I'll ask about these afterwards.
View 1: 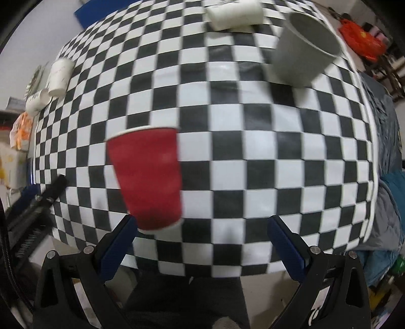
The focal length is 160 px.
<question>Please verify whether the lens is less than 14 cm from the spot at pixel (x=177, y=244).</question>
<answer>No</answer>
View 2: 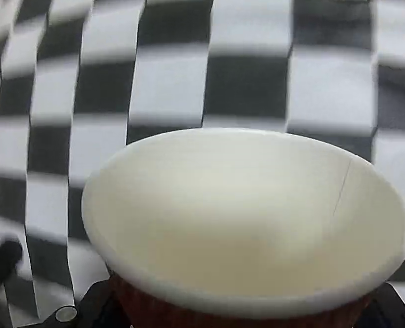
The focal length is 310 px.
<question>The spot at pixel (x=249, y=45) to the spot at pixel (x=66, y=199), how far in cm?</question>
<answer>15.5</answer>
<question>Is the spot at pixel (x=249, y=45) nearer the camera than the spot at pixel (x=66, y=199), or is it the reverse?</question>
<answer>spot at pixel (x=249, y=45)</answer>
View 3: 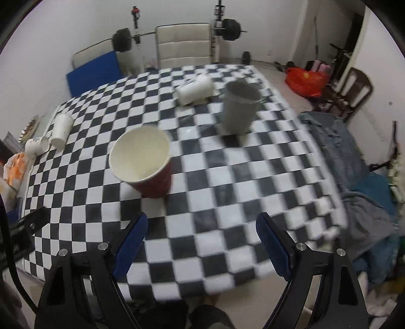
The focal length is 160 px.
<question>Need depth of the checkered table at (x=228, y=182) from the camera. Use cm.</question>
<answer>29.8</answer>
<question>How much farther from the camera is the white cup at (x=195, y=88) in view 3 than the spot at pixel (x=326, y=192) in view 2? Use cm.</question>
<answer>24.0</answer>
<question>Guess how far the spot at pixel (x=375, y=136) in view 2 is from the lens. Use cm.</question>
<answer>14.3</answer>
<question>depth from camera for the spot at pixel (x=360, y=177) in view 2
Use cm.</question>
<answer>11.2</answer>
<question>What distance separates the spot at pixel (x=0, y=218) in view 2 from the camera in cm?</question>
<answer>22.1</answer>
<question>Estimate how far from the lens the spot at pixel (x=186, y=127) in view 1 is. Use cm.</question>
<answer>21.4</answer>
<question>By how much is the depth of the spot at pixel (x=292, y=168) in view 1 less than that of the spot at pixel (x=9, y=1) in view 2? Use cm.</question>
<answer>3.3</answer>
